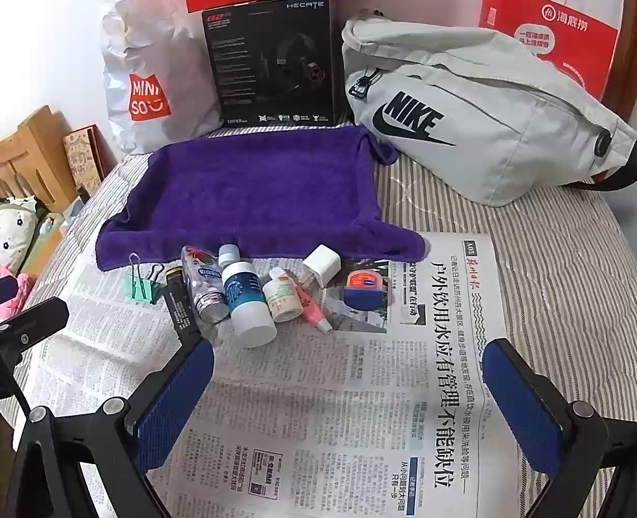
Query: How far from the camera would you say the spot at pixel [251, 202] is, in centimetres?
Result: Approx. 39.6 centimetres
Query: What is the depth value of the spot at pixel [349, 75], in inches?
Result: Approx. 17.8 inches
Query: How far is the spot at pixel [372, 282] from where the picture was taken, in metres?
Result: Approx. 0.285 metres
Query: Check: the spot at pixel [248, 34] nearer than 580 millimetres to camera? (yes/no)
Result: Yes
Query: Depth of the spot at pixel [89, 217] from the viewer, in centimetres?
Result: Approx. 43.6 centimetres
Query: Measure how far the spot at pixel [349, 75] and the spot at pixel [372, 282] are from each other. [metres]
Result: Approx. 0.362 metres
